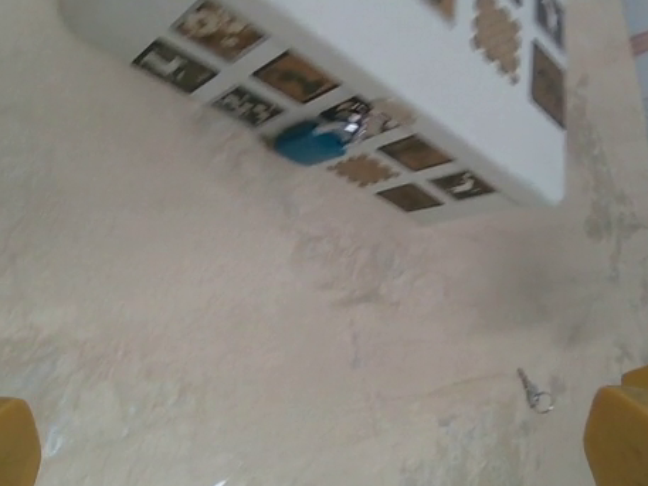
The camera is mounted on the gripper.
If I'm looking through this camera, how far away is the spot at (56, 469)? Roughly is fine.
8 in
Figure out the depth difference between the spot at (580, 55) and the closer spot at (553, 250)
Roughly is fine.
4 in
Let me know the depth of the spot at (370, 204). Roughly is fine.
12 in
